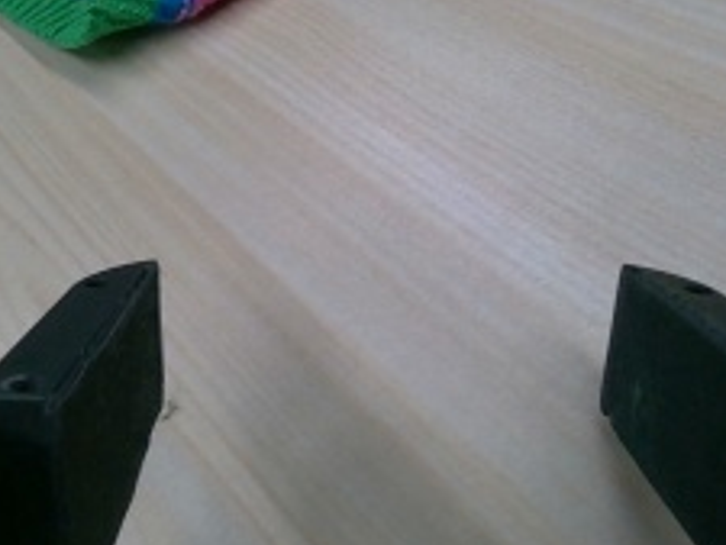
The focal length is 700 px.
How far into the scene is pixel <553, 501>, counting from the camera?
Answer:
4.3in
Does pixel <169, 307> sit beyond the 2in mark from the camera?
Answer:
Yes
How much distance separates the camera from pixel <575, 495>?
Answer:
4.3in
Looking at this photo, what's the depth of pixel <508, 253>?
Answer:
5.1in
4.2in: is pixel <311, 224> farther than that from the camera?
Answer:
Yes
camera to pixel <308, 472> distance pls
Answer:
4.7in
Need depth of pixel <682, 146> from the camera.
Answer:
5.1in
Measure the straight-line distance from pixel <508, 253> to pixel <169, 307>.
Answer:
2.7in
